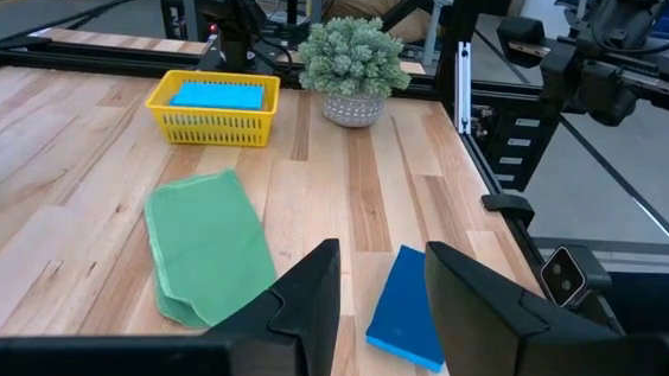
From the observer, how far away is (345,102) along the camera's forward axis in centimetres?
55.8

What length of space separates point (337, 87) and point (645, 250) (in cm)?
210.1

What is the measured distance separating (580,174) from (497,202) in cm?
234.0

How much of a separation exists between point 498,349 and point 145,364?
54 millimetres

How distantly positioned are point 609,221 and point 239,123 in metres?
2.22

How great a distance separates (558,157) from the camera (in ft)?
8.28

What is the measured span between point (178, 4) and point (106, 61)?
7.175 feet

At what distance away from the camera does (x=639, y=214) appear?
2.08 meters

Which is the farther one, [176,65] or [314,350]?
[176,65]

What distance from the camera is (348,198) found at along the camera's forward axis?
1.524 feet

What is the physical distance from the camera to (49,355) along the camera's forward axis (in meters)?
0.04

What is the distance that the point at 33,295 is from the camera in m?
0.33

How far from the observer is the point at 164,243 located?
38.1 centimetres

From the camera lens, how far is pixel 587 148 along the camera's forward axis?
2634 millimetres

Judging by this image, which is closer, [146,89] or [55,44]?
[146,89]

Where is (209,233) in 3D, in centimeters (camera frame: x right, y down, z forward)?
(-12.7, 4.6, 39.7)

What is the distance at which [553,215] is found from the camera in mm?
2008

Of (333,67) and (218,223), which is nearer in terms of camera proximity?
(218,223)

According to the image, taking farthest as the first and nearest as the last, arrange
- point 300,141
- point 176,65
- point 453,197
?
point 176,65
point 300,141
point 453,197

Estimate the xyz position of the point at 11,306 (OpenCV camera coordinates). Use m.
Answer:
(-0.260, 0.096, 0.317)

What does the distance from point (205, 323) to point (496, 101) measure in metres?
0.65

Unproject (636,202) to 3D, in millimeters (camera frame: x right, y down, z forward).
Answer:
(1787, 84, 2169)

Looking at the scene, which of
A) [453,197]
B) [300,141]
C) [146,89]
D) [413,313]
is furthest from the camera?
[146,89]
